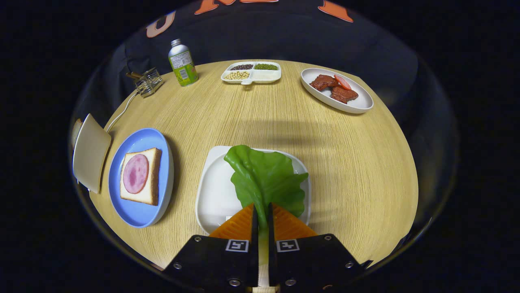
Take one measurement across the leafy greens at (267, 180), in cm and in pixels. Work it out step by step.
Physical span ≈ 7.5 cm
Edge pixels: (235, 191), (294, 172)
Span in pixels = √((294 − 235)² + (191 − 172)²) = 62 px
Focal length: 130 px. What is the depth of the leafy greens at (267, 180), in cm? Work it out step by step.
Depth = focal length × physical span ÷ span in pixels = 130 × 7.5 ÷ 62 = 15.7 cm
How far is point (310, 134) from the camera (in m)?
0.212
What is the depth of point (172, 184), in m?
0.150
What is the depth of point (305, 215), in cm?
13.9
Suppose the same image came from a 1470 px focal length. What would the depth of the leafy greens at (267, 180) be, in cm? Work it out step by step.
Depth = focal length × physical span ÷ span in pixels = 1470 × 7.5 ÷ 62 = 177.8 cm
